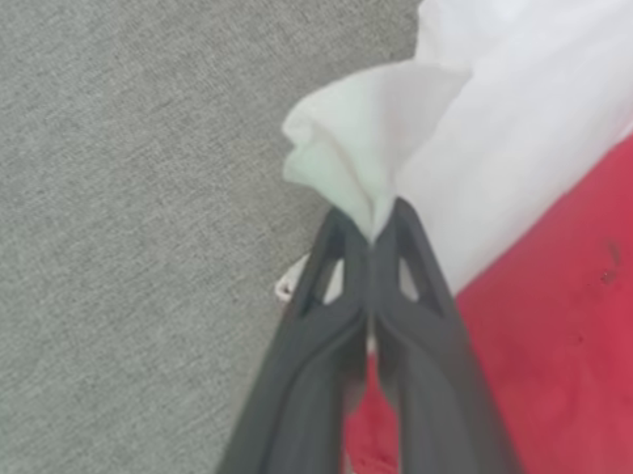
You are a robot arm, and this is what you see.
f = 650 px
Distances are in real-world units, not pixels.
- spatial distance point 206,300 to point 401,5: 0.124 m
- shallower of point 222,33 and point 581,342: point 581,342
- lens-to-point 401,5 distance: 0.225 m
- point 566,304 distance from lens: 0.202 m
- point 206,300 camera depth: 0.217 m
